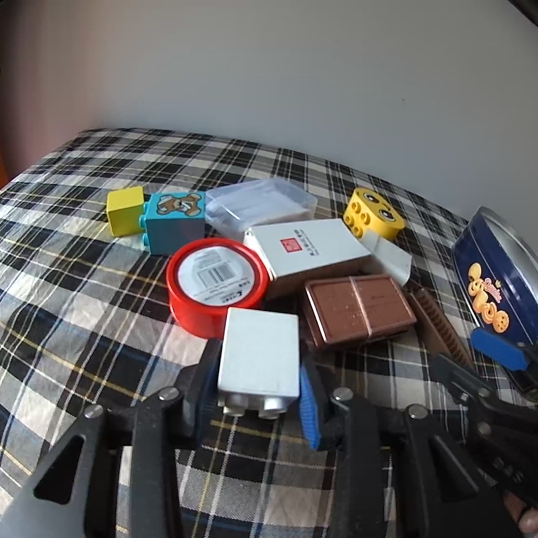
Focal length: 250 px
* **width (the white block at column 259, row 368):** 31 millimetres.
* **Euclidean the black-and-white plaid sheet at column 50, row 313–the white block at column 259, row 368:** 133 millimetres.
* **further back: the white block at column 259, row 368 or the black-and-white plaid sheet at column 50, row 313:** The black-and-white plaid sheet.
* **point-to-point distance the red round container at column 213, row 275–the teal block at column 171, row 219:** 48 millimetres.
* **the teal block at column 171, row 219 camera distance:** 146 millimetres.
